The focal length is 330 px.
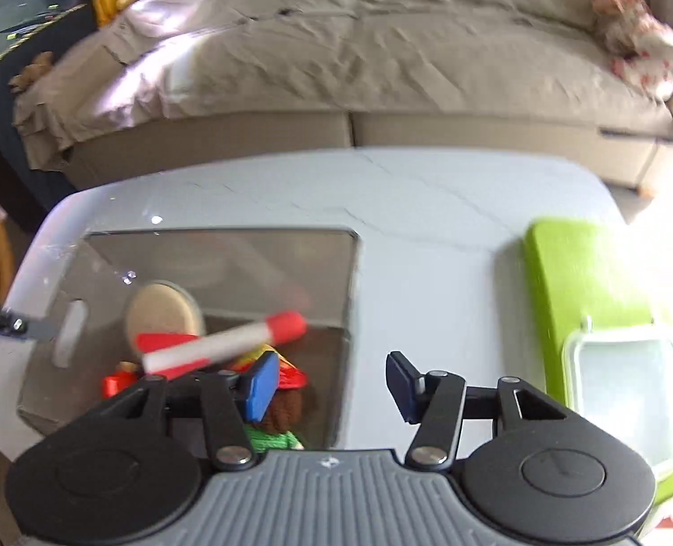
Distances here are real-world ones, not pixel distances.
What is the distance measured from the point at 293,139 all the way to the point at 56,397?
2.905 feet

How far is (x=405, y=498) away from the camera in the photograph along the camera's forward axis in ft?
0.150

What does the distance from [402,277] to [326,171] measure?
0.221m

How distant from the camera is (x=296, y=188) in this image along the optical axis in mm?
490

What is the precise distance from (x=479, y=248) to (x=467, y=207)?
7.2 cm

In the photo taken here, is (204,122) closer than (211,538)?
No

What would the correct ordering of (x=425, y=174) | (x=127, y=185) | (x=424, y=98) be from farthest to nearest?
(x=424, y=98), (x=127, y=185), (x=425, y=174)

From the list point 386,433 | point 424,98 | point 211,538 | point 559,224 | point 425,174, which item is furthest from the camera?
point 424,98

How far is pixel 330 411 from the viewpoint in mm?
315

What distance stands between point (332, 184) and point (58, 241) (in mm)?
612

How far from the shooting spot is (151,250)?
1.527 feet

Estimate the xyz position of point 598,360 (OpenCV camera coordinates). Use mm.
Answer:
(281, 91, 264)

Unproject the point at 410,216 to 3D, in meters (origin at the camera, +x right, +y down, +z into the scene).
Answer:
(0.099, -0.076, 0.436)

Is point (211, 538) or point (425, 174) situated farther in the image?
point (425, 174)

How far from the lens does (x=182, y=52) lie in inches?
35.25

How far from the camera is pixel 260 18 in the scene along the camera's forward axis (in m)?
0.985

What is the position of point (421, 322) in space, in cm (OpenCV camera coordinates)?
(9.3, 5.4, 35.5)

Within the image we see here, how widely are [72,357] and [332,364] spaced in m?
0.406

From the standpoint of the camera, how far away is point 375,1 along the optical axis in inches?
38.06

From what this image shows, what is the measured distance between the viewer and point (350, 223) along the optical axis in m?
0.439

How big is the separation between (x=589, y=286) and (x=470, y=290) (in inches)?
6.17

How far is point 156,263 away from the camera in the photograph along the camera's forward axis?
0.449 metres

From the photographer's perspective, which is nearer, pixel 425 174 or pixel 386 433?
pixel 386 433
